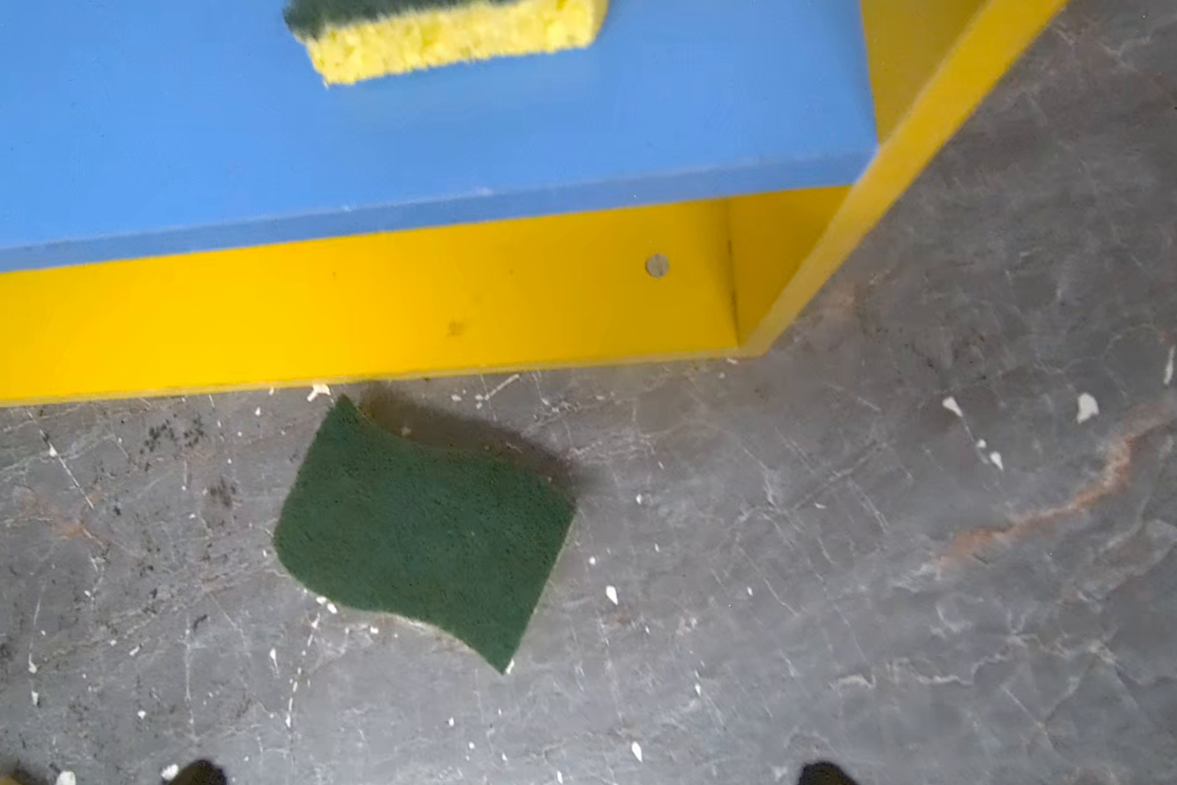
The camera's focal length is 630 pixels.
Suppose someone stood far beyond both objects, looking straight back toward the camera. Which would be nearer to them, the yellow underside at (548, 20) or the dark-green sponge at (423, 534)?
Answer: the dark-green sponge
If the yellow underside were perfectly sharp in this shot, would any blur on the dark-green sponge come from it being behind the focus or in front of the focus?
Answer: behind the focus
